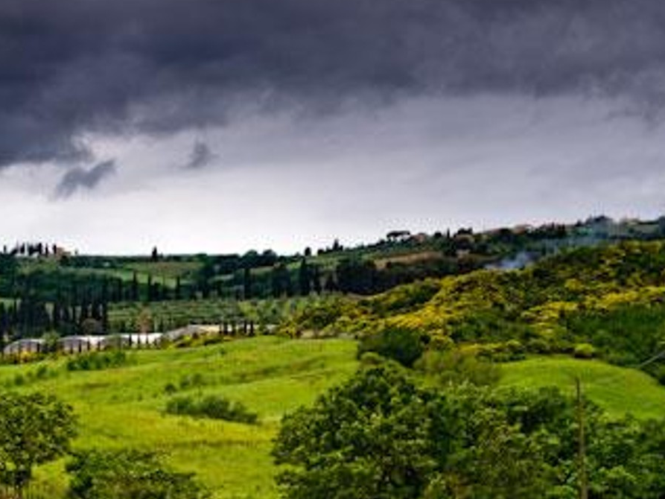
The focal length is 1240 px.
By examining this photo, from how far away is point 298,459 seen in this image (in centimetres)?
6056

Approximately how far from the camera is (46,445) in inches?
2687

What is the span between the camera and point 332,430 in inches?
2360

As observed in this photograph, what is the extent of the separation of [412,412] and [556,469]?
10.3 metres

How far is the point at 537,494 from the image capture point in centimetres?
5671

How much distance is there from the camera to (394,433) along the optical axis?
54.6 m

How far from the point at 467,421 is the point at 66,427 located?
23228 mm

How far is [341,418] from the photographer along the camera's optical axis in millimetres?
60086

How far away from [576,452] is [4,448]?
107 feet

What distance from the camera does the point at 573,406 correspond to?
78581mm

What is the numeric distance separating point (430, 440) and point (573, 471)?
14257 mm

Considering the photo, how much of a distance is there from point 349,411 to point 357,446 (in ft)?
19.5

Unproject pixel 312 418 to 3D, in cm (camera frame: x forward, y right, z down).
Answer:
(6177, -100, 839)

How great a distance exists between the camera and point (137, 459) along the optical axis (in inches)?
2097

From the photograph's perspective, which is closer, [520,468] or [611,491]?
[520,468]

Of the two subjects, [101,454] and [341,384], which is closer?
[101,454]

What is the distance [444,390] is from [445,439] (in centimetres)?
925

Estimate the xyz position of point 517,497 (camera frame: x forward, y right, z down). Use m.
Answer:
(55.53, 8.25, 11.02)

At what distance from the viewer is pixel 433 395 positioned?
65.0 m

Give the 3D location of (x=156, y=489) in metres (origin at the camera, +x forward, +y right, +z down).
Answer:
(51.36, -7.31, 9.96)

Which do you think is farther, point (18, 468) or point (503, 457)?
point (18, 468)
